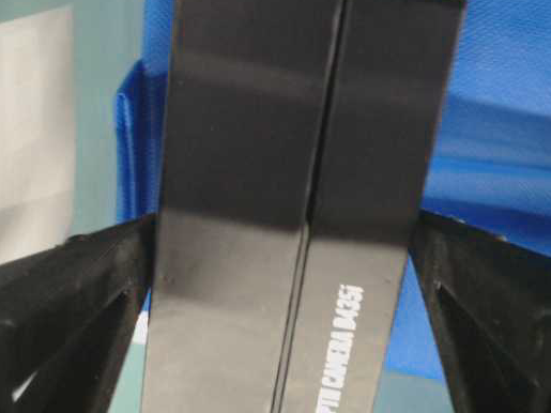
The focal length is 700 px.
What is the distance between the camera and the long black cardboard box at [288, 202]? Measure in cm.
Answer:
13.4
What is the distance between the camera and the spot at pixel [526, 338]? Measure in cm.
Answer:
9.1
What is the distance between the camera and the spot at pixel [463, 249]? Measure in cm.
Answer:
11.7
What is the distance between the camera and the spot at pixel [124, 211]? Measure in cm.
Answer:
21.1
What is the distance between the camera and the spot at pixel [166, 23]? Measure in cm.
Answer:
19.4
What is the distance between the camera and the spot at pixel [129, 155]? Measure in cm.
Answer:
20.1
